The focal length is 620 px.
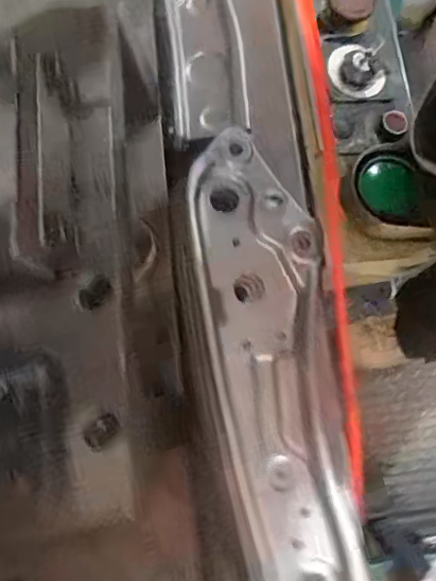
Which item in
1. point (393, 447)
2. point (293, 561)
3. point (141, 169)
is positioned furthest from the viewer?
point (393, 447)

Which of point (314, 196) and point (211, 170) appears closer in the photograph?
point (211, 170)

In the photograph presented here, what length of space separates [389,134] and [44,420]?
1.552 ft

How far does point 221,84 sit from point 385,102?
18.6 cm

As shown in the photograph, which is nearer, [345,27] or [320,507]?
[320,507]

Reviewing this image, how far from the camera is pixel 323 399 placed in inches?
19.74

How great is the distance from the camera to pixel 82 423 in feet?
1.207

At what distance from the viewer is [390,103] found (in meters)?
0.659

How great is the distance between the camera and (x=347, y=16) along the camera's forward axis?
669mm

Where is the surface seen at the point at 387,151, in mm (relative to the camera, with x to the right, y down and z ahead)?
(176, -145, 611)

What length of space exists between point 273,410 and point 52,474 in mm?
194

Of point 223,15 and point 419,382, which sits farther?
point 419,382

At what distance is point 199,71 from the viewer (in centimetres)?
63.8

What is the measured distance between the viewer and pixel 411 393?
129.1 cm

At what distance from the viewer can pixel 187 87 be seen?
0.631 metres

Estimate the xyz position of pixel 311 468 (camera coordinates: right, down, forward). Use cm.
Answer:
(7.4, 13.5, 48.8)

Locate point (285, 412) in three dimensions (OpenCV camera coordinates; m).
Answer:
(0.055, 0.094, 0.492)

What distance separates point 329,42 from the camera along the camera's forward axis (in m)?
0.672

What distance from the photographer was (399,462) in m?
1.279

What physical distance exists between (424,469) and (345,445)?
0.873m

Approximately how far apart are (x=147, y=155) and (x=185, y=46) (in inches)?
5.14

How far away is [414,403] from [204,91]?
90.3 centimetres

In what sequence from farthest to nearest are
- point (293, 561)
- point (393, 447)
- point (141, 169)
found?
point (393, 447)
point (141, 169)
point (293, 561)
